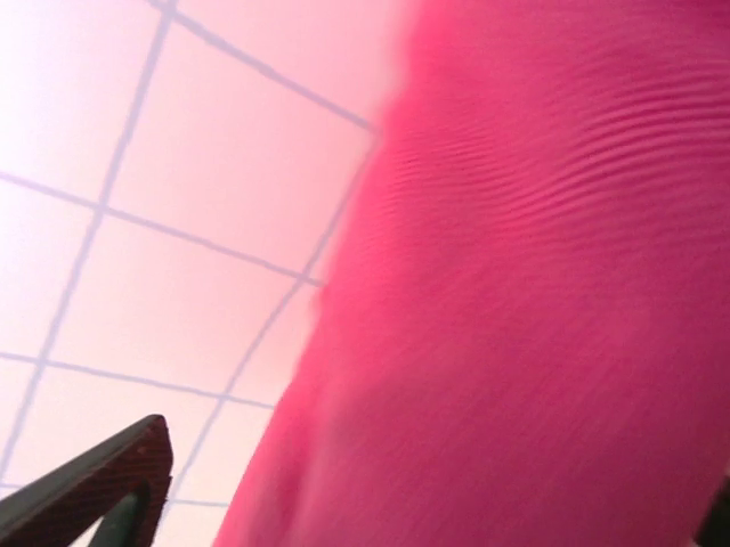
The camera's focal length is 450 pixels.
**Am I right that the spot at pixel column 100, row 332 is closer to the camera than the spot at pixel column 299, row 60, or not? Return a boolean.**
False

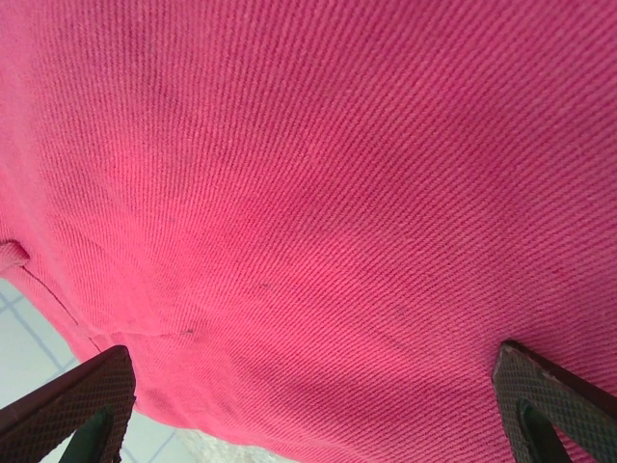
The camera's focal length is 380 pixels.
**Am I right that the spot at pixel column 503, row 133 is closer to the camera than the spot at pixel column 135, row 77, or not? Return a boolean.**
True

